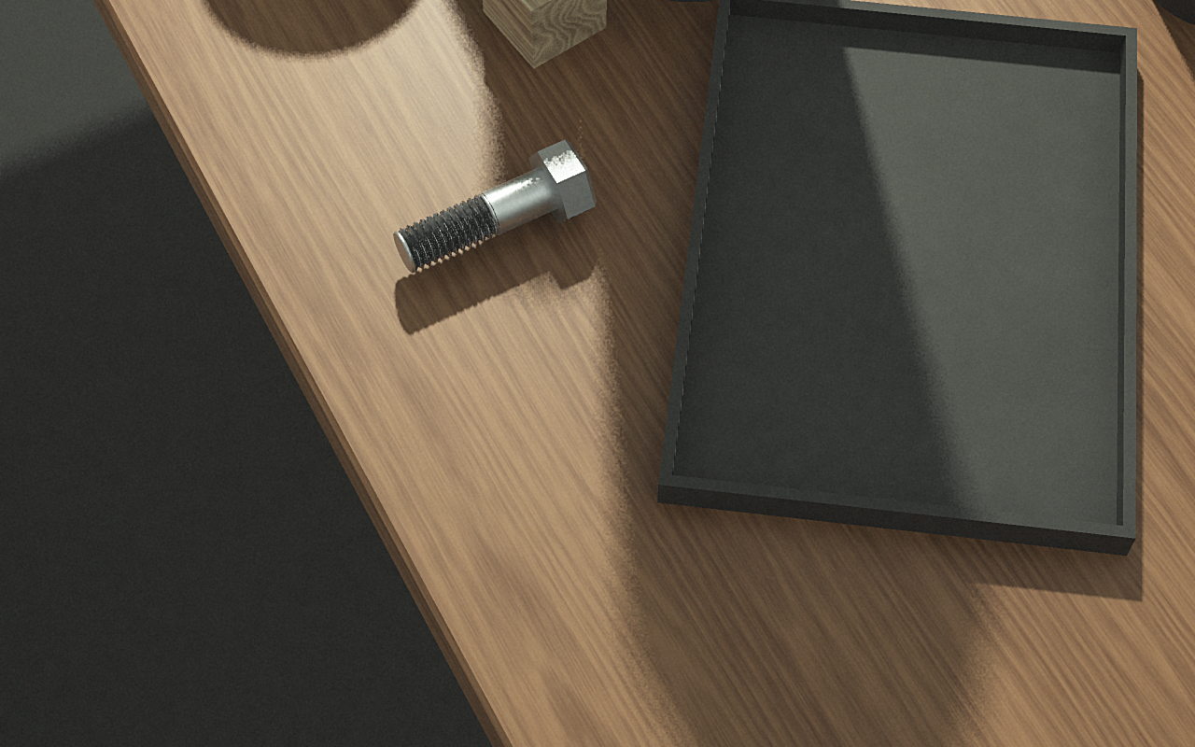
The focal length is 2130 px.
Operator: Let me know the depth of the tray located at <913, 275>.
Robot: 28.5 inches
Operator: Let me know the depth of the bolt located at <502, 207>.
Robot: 28.2 inches
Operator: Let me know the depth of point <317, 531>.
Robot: 60.0 inches
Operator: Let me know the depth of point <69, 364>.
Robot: 62.7 inches
